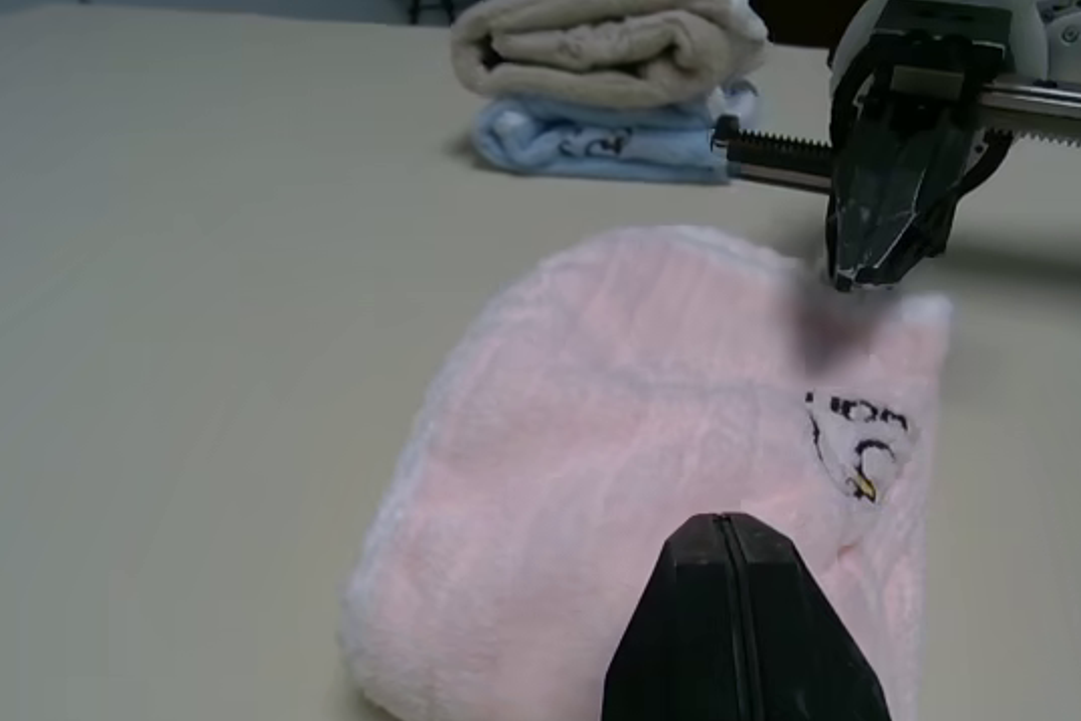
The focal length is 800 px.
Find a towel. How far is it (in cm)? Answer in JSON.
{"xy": [651, 39], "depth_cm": 40.0}
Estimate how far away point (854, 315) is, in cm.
23.5
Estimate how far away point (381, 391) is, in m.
0.292
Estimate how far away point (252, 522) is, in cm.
23.9
